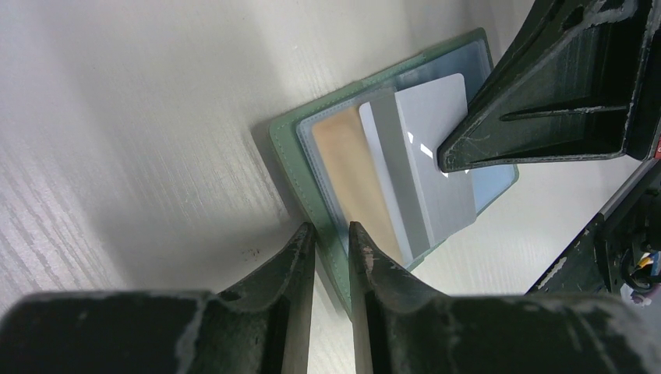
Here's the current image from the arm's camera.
**Question:** what is distance of pixel (422, 149) to the camera
Report lengths in m. Format: JSON
**Answer:** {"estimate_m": 0.169}

**Question:** What's the length of the vector from pixel (351, 180) to pixel (422, 149) (m)? Format: JSON
**Answer:** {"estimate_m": 0.043}

**Question:** Which one is less deep in the scene, pixel (521, 175) or pixel (480, 302)? Format: JSON
**Answer:** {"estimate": "pixel (480, 302)"}

**Question:** Report the point-to-point distance between pixel (174, 233) and pixel (480, 302). Report lengths in m. Format: JSON
**Answer:** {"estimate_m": 0.116}

**Question:** How far would I have to move to get from pixel (219, 112) to pixel (521, 175) in a straight line (m)? Format: JSON
**Answer:** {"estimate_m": 0.214}

**Question:** For pixel (219, 112) and pixel (351, 180), which is farther from the camera? Format: JSON
**Answer:** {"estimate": "pixel (351, 180)"}

